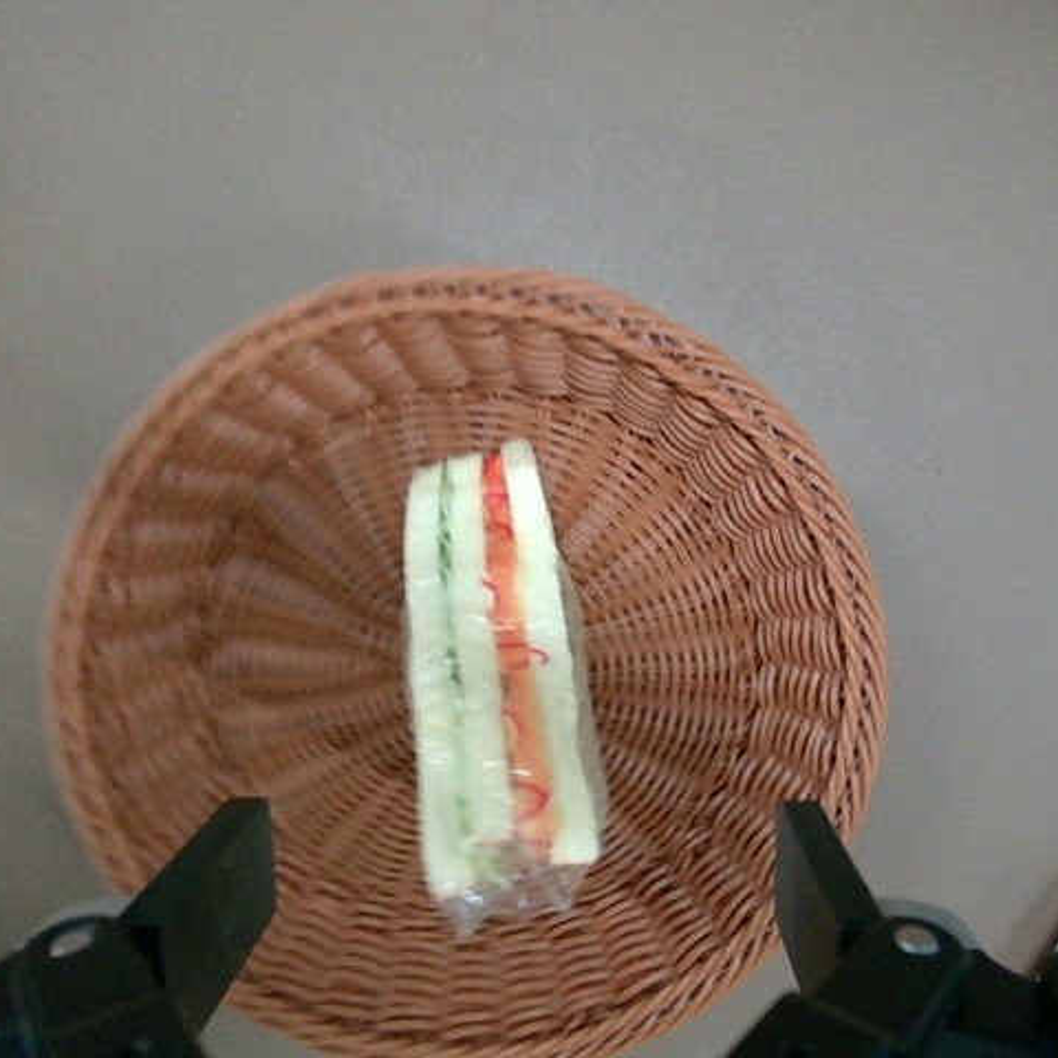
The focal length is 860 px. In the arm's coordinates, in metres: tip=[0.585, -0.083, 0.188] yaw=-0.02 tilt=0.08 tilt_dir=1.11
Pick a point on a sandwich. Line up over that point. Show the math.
Sandwich: pixel (499, 662)
Going straight down, the gripper lands at: (541, 683)
Gap right in the image ≈ -0.013 m
Gap up in the image ≈ 0.006 m
Image right, in the arm's axes = (cos(yaw), sin(yaw)) = (cos(-0.02), sin(-0.02)) = (1.000, -0.020)
Image up, in the arm's axes = (-sin(yaw), cos(yaw)) = (0.020, 1.000)
Move = gap right × image right + gap up × image up = -0.013 × (1.000, -0.020) + 0.006 × (0.020, 1.000) = (-0.013, 0.006) m
Target = tip + move = (0.585, -0.083) + (-0.013, 0.006) = (0.572, -0.077) m
Distance to move = √((-0.013)² + 0.006²) = 0.014 m
Lined up before moving (within 0.02 m)? 0.014 < 0.02, so yes
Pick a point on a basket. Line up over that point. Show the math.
Basket: pixel (765, 552)
Going straight down, the gripper lands at: (541, 683)
Gap right in the image ≈ 0.082 m
Gap up in the image ≈ 0.033 m
Image right, in the arm's axes = (cos(yaw), sin(yaw)) = (cos(-0.02), sin(-0.02)) = (1.000, -0.020)
Image up, in the arm's axes = (-sin(yaw), cos(yaw)) = (0.020, 1.000)
Move = gap right × image right + gap up × image up = 0.082 × (1.000, -0.020) + 0.033 × (0.020, 1.000) = (0.083, 0.031) m
Target = tip + move = (0.585, -0.083) + (0.083, 0.031) = (0.668, -0.052) m
Distance to move = √(0.083² + 0.031²) = 0.089 m
Lined up before moving (within 0.02 m)? 0.089 ≥ 0.02, so no
